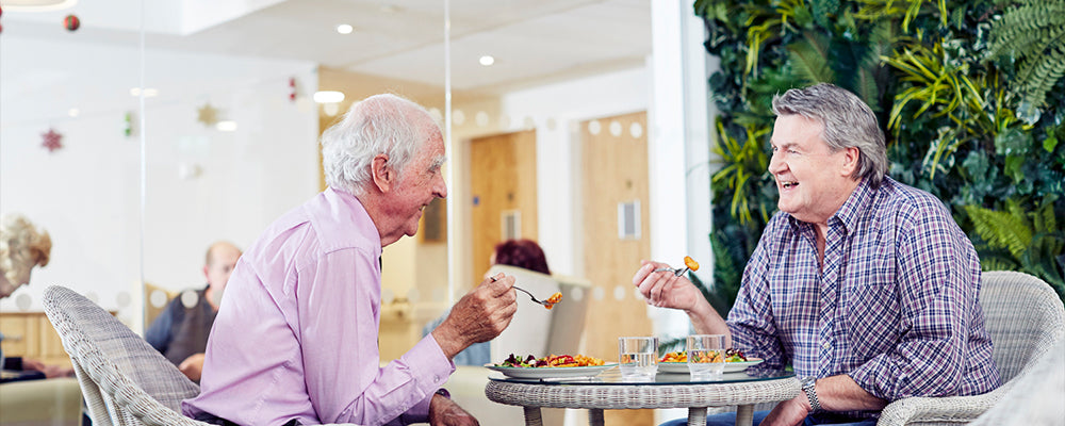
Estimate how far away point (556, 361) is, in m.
2.05
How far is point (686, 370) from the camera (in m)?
2.06
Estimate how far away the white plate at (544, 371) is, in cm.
197.9
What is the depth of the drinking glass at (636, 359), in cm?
199.2
